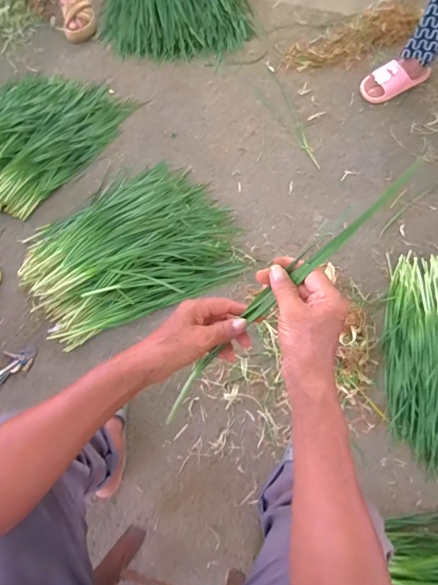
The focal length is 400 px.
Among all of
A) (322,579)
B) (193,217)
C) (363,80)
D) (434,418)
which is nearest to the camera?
(322,579)

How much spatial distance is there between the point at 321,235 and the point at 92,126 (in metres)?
0.731

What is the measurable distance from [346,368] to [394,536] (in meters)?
0.349

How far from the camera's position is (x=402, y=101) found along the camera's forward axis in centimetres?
117.8

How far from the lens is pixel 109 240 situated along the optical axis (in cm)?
95.6

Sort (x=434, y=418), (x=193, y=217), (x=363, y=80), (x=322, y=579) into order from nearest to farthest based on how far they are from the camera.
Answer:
(x=322, y=579), (x=434, y=418), (x=193, y=217), (x=363, y=80)

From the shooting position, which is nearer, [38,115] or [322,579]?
[322,579]

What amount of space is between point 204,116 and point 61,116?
0.412 m

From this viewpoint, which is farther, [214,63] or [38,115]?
[214,63]

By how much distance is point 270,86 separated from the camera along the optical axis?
1221 mm

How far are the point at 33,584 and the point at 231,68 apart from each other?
132.4cm

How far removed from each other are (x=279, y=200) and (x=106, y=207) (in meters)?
0.462

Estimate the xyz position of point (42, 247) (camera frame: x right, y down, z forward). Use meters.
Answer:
(-0.427, -0.108, 0.955)

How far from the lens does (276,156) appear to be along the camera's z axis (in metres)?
1.132

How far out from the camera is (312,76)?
1.222 metres

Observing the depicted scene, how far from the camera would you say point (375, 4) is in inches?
50.73

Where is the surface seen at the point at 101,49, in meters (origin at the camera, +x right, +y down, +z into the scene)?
(-0.381, -0.790, 1.286)

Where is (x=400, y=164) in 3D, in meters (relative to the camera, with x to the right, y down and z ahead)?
(0.503, -0.352, 1.094)

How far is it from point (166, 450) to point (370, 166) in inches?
35.71

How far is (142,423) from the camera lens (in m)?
0.901

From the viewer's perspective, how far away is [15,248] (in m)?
1.039

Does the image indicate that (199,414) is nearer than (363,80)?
Yes

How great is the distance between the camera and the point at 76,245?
945 millimetres
